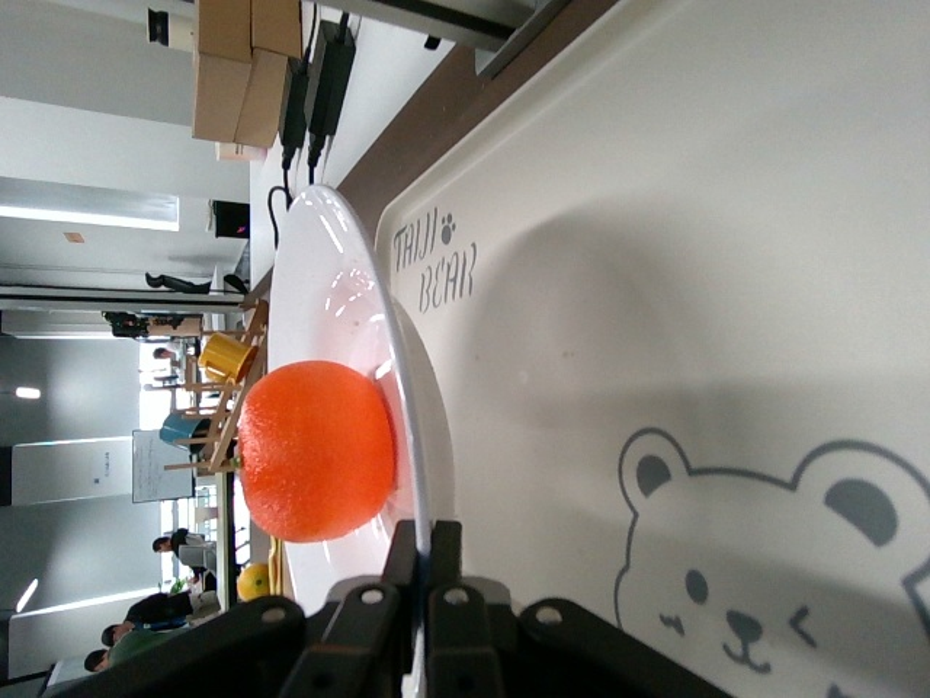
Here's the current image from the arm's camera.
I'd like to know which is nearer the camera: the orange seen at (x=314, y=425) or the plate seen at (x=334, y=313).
The orange
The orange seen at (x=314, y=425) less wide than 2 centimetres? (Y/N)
N
